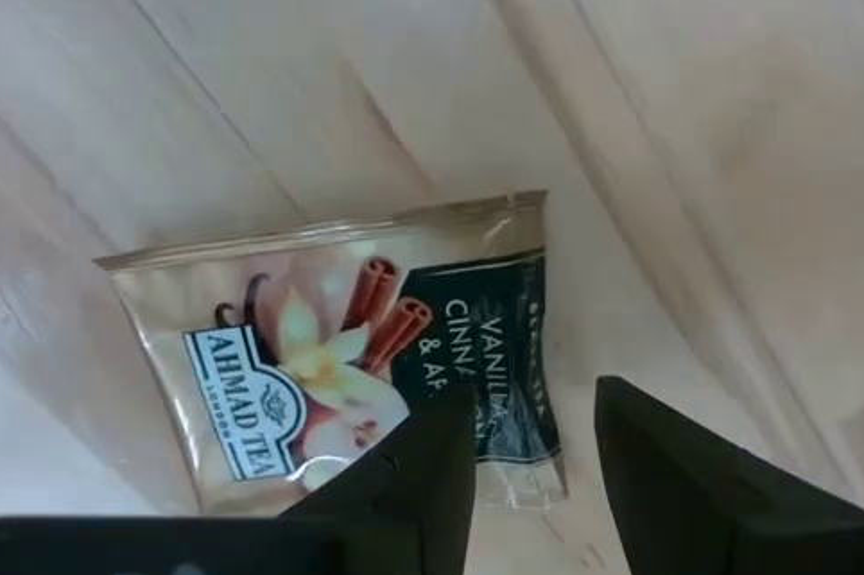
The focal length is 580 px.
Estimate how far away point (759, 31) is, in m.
0.09
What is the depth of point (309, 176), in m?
0.10
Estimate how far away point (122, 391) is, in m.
0.11
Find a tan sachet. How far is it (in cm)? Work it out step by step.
Pixel: (312, 326)
Opposite edges: (169, 404), (540, 348)
Apparent span = √((540 - 169)² + (404 - 348)²) = 375 px
Real span ≈ 7.3 cm
Depth = focal length × real span / apparent span = 580 × 7.3 / 375 = 11.3 cm
